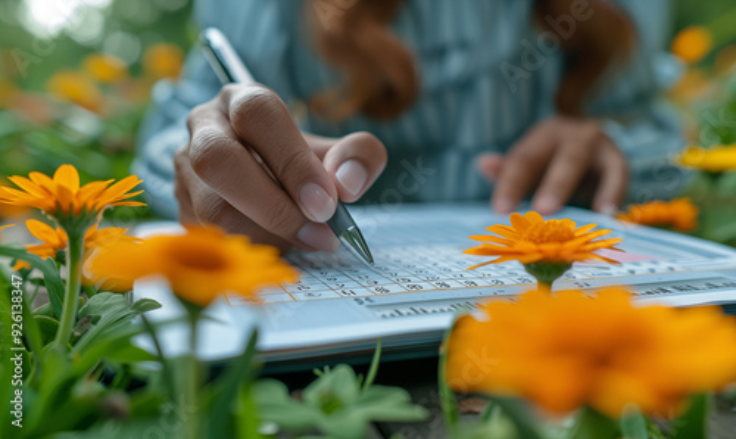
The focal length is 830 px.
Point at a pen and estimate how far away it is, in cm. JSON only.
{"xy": [243, 75], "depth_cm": 35.9}
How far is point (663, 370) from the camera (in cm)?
15.3
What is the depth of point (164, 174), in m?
0.464
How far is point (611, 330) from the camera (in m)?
0.159
